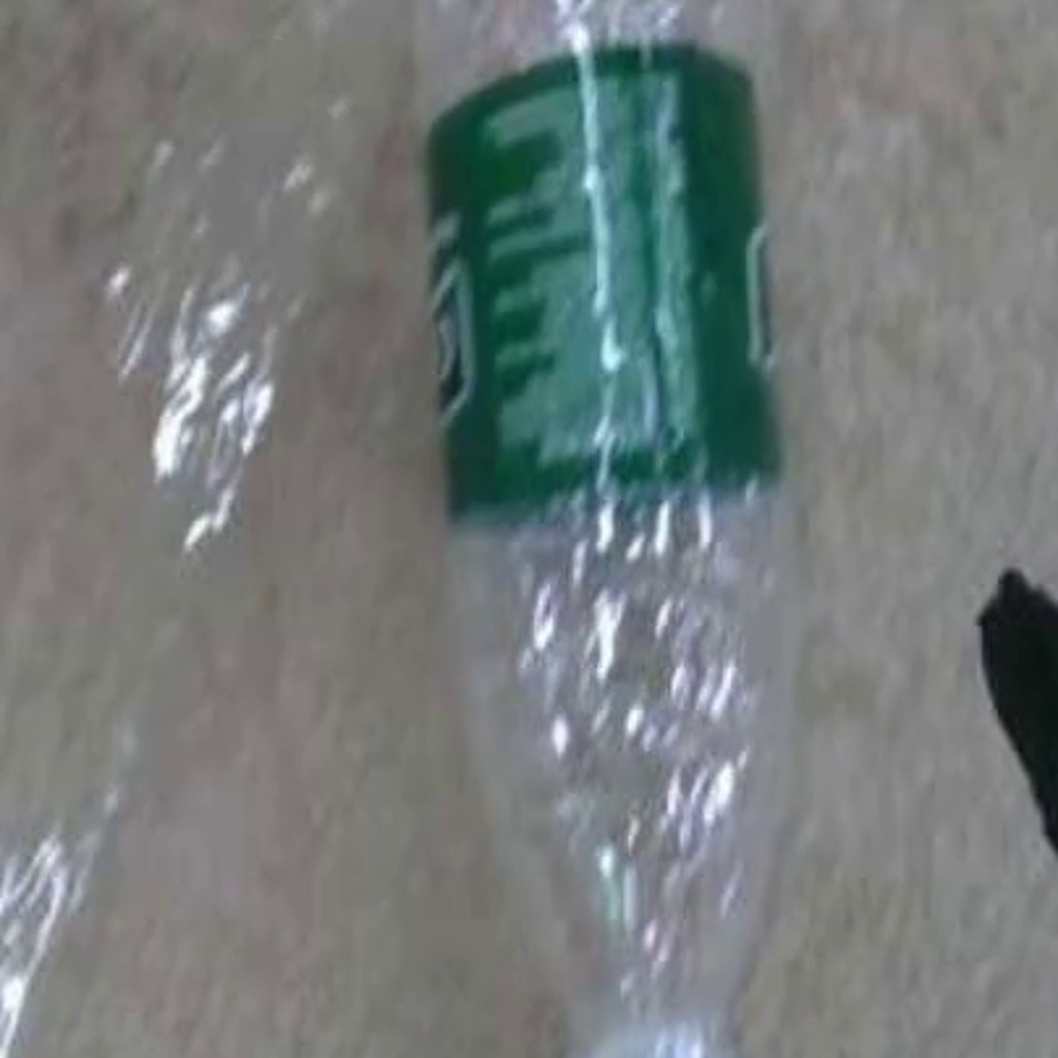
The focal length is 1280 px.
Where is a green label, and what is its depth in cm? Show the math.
Position in the image: (601, 289)
Edge pixels: (434, 292), (762, 264)
Apparent span = √((762 - 434)² + (292 - 264)²) = 329 px
Real span ≈ 5.7 cm
Depth = focal length × real span / apparent span = 1280 × 5.7 / 329 = 22.2 cm
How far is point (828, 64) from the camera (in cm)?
25.8
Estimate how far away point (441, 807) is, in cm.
25.0
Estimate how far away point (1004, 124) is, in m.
0.25
